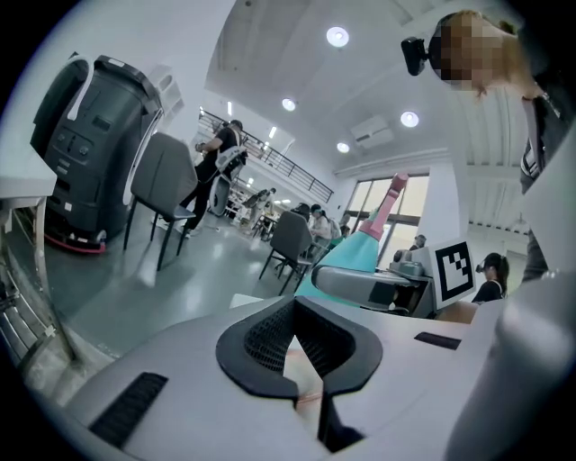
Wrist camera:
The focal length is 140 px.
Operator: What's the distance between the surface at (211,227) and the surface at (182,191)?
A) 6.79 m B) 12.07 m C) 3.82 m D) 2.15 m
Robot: D
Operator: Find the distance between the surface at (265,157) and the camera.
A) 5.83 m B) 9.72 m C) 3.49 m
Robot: A
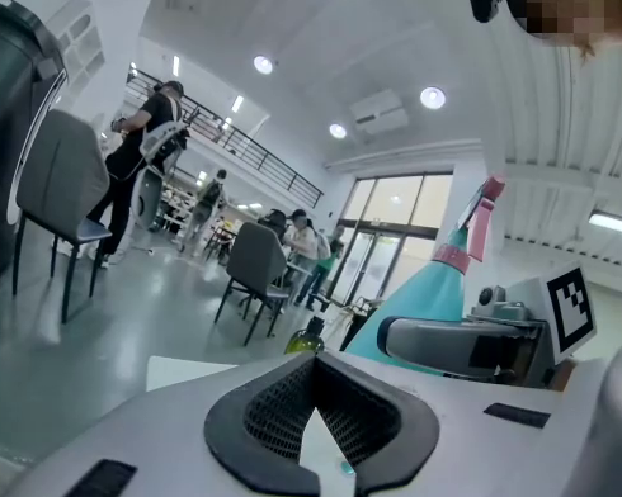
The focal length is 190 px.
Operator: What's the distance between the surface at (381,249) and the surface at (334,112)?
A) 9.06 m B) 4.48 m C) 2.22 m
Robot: B
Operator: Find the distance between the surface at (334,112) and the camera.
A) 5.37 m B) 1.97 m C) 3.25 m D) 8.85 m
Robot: A
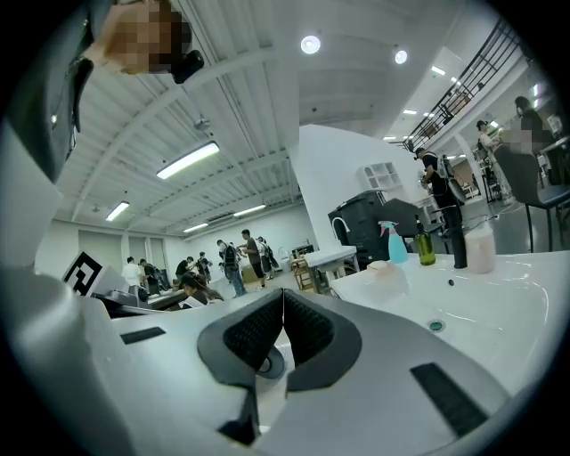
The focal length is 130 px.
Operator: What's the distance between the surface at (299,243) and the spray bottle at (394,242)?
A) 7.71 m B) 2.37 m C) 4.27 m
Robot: C
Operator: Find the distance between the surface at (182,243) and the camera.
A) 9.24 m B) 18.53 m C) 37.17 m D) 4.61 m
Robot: D
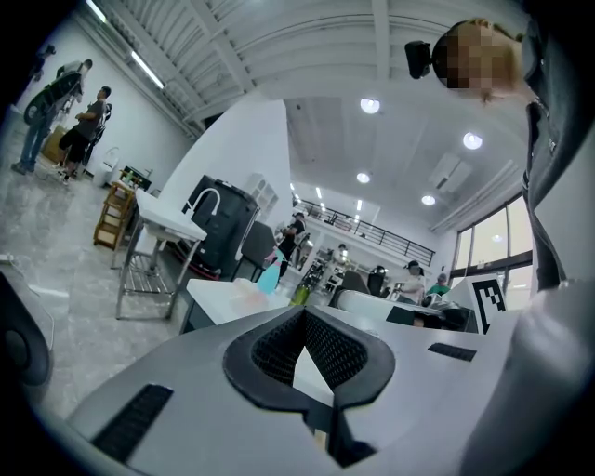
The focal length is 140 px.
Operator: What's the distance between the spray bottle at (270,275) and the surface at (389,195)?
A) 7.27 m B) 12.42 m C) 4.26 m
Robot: A
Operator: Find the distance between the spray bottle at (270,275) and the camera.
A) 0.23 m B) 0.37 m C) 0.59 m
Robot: C
